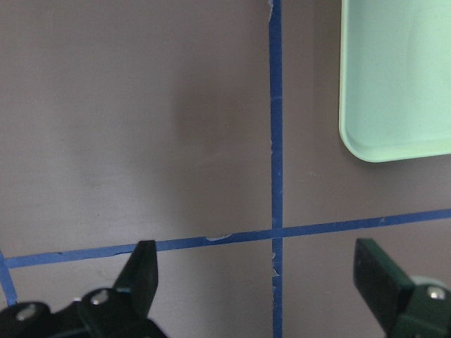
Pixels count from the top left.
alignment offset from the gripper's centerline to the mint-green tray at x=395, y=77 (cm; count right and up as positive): (11.7, 8.8)
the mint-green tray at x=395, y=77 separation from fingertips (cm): 19.4
